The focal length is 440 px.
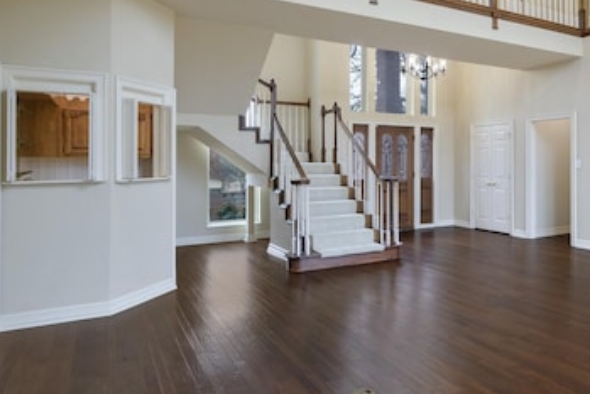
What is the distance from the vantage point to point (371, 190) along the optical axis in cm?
707

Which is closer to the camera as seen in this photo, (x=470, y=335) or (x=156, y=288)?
(x=470, y=335)

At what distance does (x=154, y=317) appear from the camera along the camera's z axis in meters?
4.21

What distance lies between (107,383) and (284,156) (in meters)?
4.23

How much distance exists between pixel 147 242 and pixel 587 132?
603cm

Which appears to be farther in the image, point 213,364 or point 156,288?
point 156,288

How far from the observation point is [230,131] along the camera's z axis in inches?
276

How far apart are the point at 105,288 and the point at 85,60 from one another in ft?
6.39

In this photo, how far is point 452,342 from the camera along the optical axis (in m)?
3.24

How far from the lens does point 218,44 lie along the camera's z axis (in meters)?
5.93

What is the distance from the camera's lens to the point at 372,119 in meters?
8.22

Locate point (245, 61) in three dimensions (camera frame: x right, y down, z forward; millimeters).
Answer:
(-622, -1863, 6133)

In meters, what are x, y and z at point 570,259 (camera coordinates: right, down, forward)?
(3.73, 0.86, 5.55)

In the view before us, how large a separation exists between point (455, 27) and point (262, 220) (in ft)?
15.1

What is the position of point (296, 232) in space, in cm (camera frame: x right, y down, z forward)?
(8, 42, 573)

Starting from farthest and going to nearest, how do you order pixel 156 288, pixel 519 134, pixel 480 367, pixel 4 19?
1. pixel 519 134
2. pixel 156 288
3. pixel 4 19
4. pixel 480 367

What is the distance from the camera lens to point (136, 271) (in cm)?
455

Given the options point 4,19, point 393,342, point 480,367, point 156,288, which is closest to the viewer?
point 480,367

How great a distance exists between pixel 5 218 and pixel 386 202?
13.5ft

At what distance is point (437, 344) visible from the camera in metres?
3.23

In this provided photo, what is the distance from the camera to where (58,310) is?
4.19m

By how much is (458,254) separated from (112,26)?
502cm
